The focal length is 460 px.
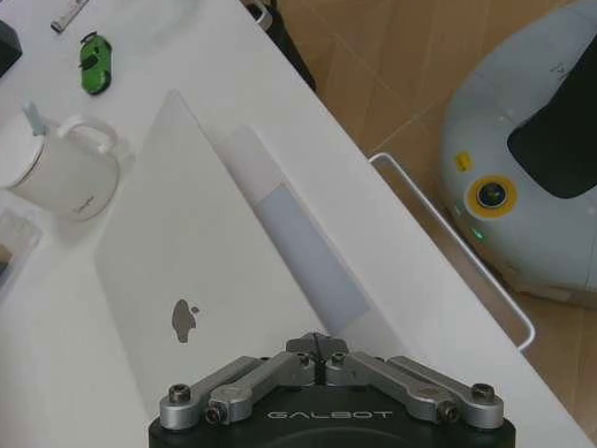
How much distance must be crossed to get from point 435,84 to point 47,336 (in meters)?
1.071

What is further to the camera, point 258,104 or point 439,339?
point 258,104

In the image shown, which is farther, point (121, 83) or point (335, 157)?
point (121, 83)

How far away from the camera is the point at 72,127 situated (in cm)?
44.6

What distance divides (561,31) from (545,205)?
0.348 metres

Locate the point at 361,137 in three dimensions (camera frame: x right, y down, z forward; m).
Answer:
(0.170, -0.235, 1.247)

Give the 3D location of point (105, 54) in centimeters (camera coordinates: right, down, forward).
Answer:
(-24.0, -21.0, 56.3)

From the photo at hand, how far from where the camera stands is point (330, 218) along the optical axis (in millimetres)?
355

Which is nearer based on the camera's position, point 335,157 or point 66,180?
point 335,157

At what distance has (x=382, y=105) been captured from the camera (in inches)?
49.06

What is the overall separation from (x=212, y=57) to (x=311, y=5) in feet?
3.809

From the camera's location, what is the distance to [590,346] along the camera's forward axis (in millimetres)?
873

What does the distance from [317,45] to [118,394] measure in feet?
4.132

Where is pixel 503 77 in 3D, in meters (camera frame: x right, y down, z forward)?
(0.389, -0.278, 0.875)

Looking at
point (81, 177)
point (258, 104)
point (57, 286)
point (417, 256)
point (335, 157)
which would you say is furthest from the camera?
point (57, 286)

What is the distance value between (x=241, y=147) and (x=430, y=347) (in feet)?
0.767

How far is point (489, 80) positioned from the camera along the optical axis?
88.6cm

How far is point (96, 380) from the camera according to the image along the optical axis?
42.8 centimetres

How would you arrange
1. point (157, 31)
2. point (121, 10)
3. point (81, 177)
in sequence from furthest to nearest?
point (121, 10) → point (157, 31) → point (81, 177)

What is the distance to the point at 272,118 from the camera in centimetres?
41.0

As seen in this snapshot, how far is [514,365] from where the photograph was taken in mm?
277

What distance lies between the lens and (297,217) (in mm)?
359

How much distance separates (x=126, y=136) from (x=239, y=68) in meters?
0.157
